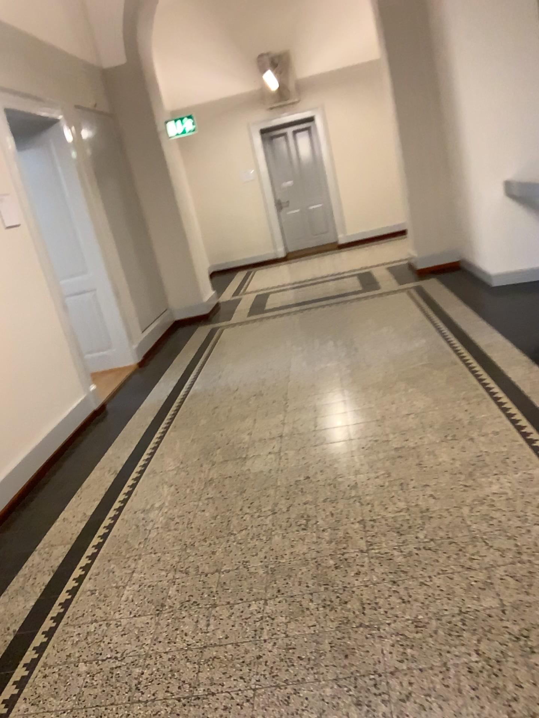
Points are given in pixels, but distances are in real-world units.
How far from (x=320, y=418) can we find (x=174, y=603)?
1.65m

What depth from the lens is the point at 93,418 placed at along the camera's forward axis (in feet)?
15.2

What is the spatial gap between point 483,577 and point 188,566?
117cm

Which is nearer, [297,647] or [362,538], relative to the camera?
[297,647]

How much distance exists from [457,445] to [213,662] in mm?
1591

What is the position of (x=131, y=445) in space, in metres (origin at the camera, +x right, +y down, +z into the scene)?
(-0.91, 0.58, 3.93)

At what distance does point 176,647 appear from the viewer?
2.07 meters

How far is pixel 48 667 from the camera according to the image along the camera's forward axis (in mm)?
2123

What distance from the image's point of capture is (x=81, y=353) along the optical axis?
4.94 meters

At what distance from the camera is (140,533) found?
2.85m

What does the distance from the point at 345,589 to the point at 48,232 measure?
3838mm

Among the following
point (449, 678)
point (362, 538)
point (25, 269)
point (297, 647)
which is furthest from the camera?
point (25, 269)

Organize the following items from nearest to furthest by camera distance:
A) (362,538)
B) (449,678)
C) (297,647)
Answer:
(449,678)
(297,647)
(362,538)

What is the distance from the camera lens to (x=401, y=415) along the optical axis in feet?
11.4

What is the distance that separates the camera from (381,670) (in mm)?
1792

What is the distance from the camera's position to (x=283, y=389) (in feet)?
14.1

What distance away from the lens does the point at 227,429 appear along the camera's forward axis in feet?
12.6

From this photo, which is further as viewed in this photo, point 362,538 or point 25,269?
point 25,269

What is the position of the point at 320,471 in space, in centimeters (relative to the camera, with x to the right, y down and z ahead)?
(25, 58, 305)

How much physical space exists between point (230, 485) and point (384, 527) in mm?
945

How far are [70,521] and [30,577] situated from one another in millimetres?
449

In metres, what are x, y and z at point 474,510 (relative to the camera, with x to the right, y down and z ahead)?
(0.83, 0.62, 2.43)
